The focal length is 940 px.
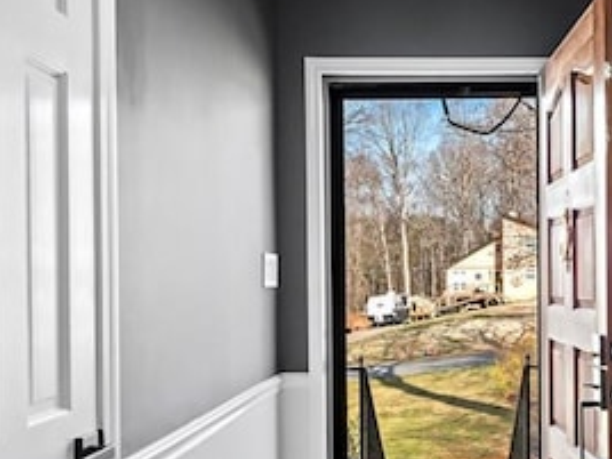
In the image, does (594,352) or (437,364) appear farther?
(437,364)

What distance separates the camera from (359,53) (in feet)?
12.5

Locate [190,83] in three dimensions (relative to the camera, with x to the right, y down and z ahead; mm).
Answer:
(-302, -390, 2617)

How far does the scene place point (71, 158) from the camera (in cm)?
179

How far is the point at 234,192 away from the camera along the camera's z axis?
306 cm

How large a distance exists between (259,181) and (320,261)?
515mm

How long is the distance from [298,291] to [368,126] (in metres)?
0.77

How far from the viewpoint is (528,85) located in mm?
3874

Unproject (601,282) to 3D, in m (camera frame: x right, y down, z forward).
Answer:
(0.85, 0.15, 2.60)

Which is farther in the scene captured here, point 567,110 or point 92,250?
point 567,110

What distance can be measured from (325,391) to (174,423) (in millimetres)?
1502

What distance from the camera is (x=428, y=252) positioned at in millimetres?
3933

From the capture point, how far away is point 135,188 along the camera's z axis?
7.06 ft

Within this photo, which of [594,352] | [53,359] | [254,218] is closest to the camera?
[53,359]

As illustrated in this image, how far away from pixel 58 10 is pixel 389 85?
235 cm

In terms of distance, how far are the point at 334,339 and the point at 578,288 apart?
129 centimetres

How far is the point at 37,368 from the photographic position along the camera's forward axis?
1644 mm

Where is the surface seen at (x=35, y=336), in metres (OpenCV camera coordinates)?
(-0.45, 0.18, 1.64)

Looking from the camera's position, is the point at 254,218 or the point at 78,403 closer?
the point at 78,403

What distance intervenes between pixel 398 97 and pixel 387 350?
1.08 m

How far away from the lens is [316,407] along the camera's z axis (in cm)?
377

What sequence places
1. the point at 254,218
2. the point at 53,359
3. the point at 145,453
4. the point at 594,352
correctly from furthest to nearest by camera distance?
the point at 254,218 > the point at 594,352 > the point at 145,453 > the point at 53,359

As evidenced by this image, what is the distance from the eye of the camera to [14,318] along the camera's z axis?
5.12 ft
